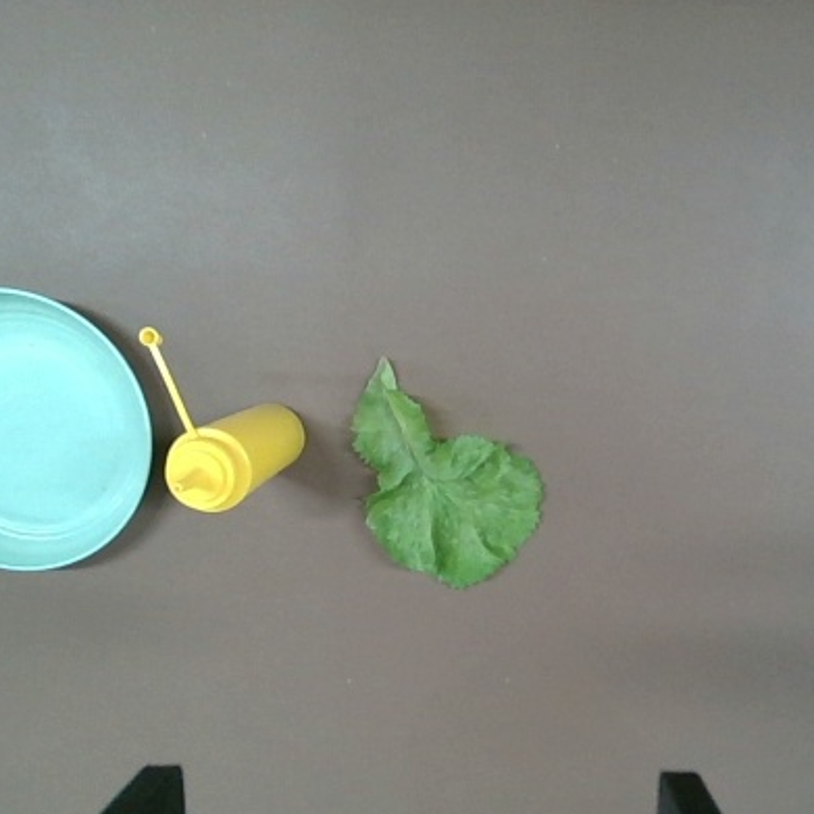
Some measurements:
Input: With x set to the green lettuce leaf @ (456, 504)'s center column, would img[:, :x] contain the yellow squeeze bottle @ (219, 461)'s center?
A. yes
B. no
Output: A
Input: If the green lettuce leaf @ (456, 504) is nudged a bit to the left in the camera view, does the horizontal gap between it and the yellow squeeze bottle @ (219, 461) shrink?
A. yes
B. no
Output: A
